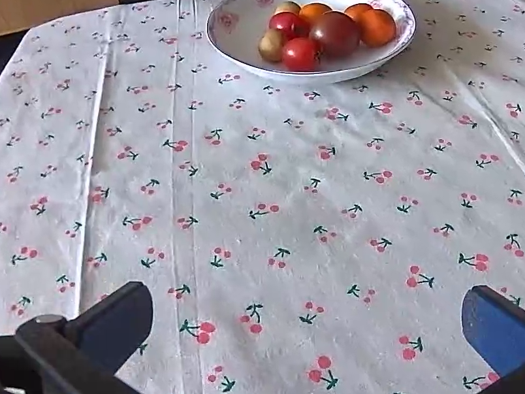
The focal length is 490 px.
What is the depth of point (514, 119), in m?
0.35
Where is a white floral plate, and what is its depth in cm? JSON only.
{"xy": [236, 27], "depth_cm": 42.7}
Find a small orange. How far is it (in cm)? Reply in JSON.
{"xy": [377, 27], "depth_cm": 39.1}
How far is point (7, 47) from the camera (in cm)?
67.3
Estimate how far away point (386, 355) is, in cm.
22.7
